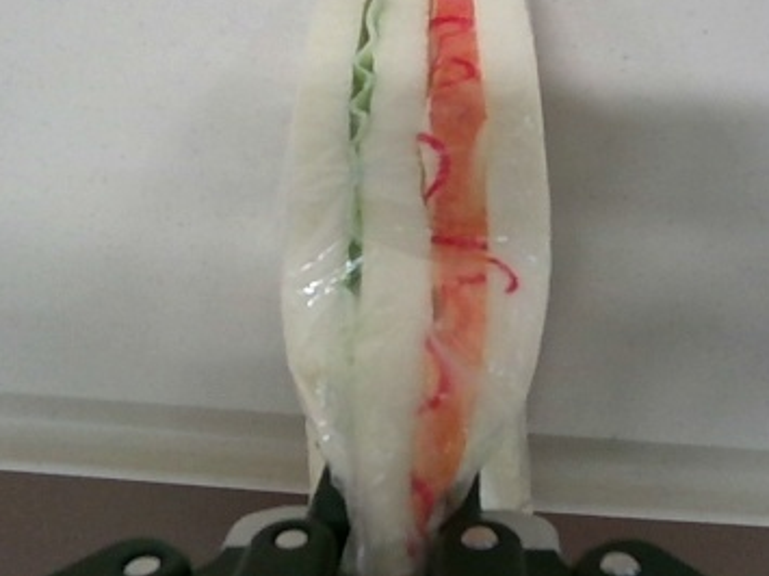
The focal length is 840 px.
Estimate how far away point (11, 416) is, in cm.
24.3
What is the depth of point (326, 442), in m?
0.131
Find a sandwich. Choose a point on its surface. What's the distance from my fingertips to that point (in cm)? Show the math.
Where the fingertips would meet: pixel (411, 473), depth: about 16.3 cm
Sandwich: pixel (414, 260), depth: about 14.3 cm
Ahead = object depth - fingertip depth = 14.3 - 16.3 = -2.0 cm
Right of the fingertips: about 0.2 cm
Down from the fingertips: about -4.3 cm
Straight-line distance = sqrt(ahead^2 + right^2 + down^2) = sqrt((-2.0)^2 + 0.2^2 + (-4.3)^2) = 4.7 cm
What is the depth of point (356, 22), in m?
0.181
